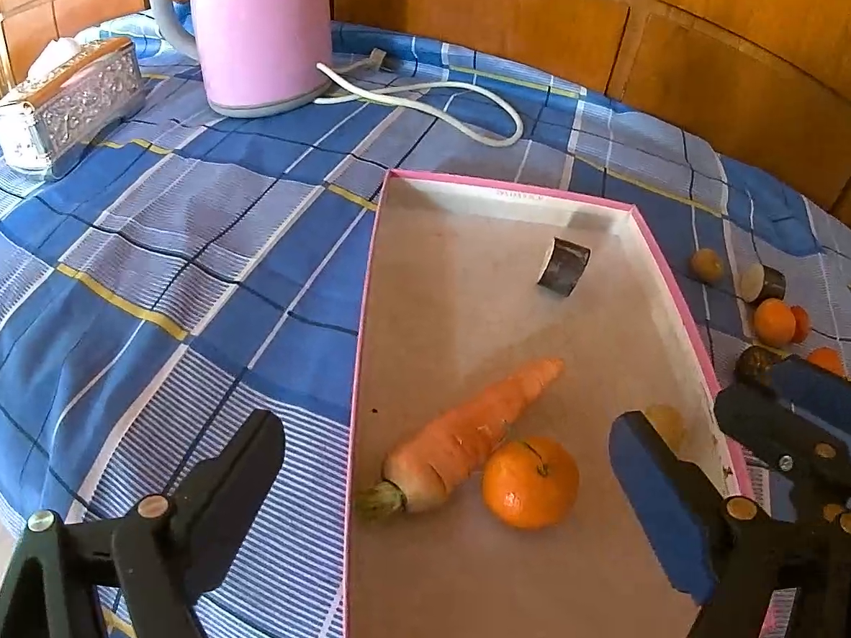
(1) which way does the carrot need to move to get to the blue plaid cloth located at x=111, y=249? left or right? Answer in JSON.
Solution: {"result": "left"}
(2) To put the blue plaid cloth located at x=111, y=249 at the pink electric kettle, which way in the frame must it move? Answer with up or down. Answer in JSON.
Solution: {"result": "up"}
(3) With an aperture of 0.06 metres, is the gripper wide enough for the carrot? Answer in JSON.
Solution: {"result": true}
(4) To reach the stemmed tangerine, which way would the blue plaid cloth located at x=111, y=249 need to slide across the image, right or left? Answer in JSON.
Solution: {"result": "right"}
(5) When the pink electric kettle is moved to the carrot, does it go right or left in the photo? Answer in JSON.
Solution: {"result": "right"}
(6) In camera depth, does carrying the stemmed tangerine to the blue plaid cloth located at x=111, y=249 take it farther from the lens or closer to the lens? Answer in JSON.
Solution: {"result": "farther"}
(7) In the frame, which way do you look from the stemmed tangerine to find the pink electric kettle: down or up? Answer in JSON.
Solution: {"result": "up"}
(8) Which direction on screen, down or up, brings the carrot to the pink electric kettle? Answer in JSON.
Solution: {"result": "up"}
